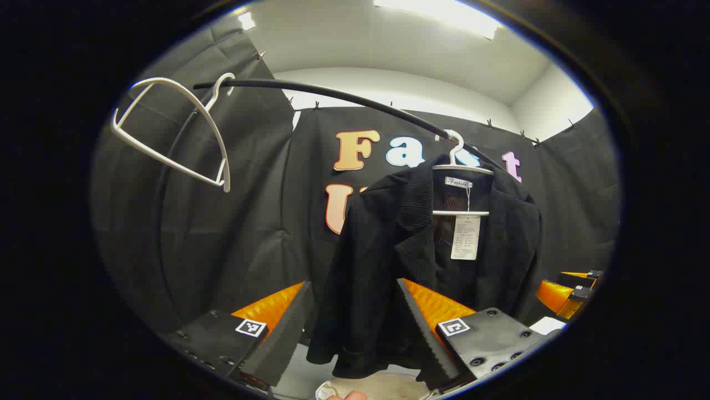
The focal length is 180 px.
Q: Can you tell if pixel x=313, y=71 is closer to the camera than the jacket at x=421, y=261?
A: no
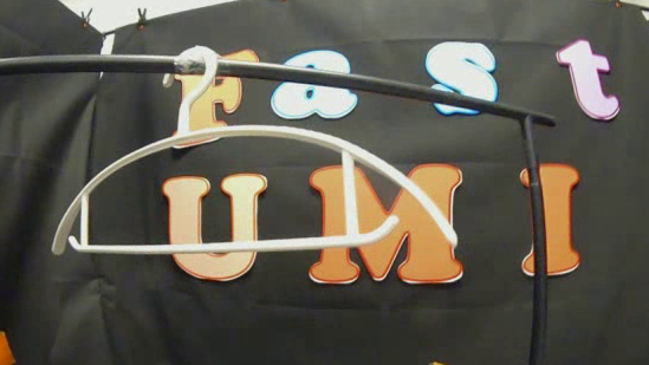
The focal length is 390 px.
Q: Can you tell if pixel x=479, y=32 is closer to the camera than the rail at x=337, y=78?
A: no
